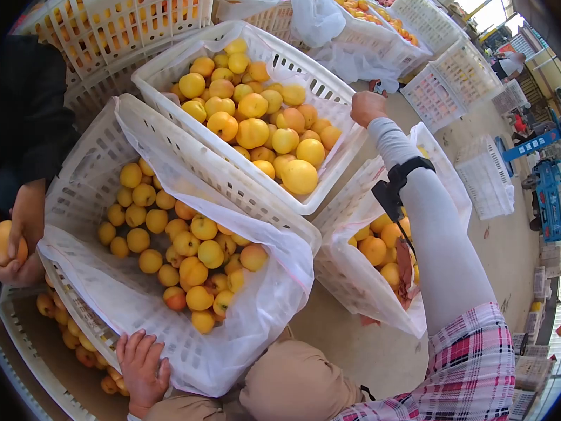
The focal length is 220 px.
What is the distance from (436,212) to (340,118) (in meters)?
0.42

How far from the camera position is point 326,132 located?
1.663 ft

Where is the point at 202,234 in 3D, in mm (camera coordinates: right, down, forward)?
(-184, 57, 486)

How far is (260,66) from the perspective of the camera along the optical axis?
499 millimetres

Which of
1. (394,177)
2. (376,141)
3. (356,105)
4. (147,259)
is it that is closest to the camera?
(394,177)

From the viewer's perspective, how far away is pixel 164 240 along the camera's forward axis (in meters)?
0.58

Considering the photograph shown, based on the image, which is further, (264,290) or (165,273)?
(165,273)

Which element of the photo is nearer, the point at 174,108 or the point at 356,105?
the point at 174,108

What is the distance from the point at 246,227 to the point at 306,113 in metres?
0.35

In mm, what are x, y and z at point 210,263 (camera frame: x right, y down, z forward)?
(-167, 125, 486)

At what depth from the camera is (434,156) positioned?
548mm

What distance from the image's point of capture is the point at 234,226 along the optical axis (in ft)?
1.14

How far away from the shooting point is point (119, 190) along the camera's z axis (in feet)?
1.55

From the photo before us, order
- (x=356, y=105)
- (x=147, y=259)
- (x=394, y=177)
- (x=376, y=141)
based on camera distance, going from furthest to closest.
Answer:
(x=147, y=259), (x=356, y=105), (x=376, y=141), (x=394, y=177)

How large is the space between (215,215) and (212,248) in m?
0.17

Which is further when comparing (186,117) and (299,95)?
(299,95)

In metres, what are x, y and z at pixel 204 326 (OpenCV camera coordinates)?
(-0.184, 0.277, 0.441)

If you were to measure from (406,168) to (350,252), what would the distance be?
0.17 metres

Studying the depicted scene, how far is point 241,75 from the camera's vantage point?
21.84 inches

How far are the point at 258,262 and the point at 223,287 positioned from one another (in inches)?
4.55

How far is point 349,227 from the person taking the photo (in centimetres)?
36.2

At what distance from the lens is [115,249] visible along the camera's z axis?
46.3 cm

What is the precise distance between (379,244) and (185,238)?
18.05 inches
